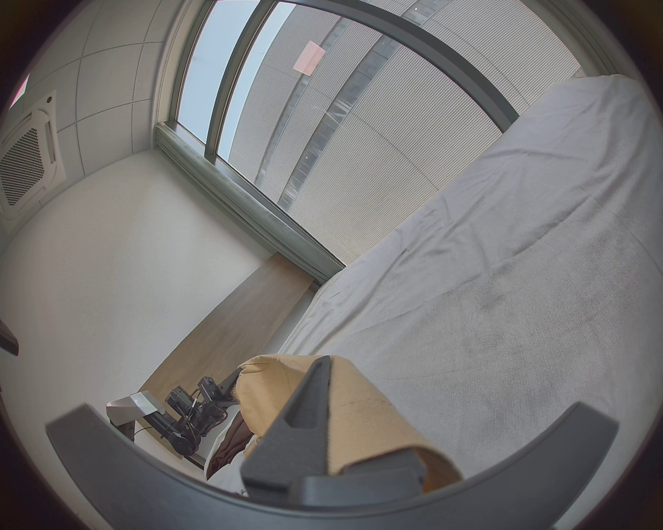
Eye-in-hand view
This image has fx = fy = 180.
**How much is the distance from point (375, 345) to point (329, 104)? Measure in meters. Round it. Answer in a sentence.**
In the real scene, point (375, 345) and point (329, 104) are separated by 1.21 m, point to point.

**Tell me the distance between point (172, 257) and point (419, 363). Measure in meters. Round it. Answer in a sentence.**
A string stretched from point (172, 257) to point (419, 363) would measure 1.51 m.

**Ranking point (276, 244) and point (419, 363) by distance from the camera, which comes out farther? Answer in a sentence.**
Checking point (276, 244) against point (419, 363), the farther from the camera turns out to be point (276, 244).

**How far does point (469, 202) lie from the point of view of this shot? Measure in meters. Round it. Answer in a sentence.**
The camera is separated from point (469, 202) by 0.41 m.

